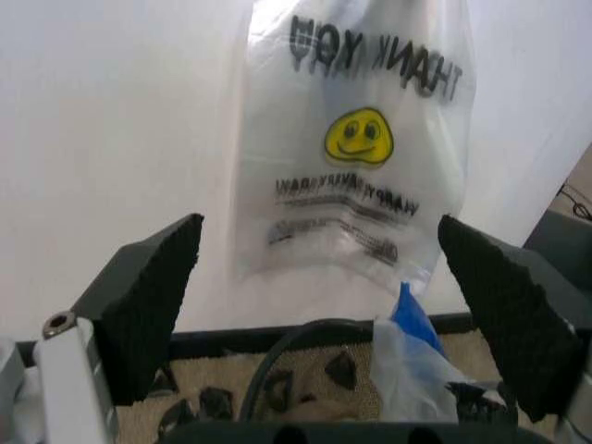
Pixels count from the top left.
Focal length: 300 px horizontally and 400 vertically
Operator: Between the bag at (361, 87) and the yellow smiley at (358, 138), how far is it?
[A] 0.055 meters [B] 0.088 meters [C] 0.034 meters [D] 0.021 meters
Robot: [A] 0.055 meters
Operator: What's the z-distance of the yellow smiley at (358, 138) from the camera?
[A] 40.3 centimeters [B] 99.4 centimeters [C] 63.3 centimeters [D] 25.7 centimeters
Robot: [A] 40.3 centimeters
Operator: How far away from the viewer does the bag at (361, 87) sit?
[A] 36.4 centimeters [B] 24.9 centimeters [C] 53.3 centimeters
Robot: [A] 36.4 centimeters
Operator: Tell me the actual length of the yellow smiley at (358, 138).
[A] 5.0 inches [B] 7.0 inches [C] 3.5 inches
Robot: [C] 3.5 inches
